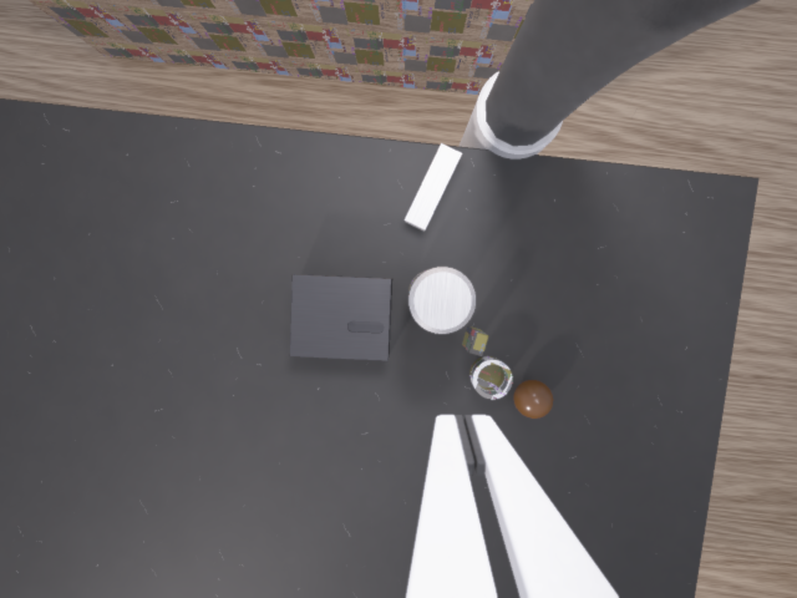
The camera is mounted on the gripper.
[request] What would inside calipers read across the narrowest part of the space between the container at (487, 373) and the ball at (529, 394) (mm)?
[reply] 10
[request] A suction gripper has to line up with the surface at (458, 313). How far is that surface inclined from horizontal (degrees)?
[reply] 1
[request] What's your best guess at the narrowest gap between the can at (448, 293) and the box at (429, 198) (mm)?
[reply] 42
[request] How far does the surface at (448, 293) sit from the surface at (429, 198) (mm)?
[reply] 151
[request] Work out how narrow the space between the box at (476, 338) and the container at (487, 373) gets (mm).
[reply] 11
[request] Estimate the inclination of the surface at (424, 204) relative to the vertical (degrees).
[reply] 90
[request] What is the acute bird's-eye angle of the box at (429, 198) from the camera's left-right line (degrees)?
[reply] 64
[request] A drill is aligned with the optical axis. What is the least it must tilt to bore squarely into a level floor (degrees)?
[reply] 3
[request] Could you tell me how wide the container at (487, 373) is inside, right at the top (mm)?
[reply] 32
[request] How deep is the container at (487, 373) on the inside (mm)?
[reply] 27
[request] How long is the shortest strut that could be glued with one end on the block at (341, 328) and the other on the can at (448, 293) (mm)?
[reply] 18
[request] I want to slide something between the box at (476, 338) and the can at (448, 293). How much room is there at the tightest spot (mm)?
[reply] 25
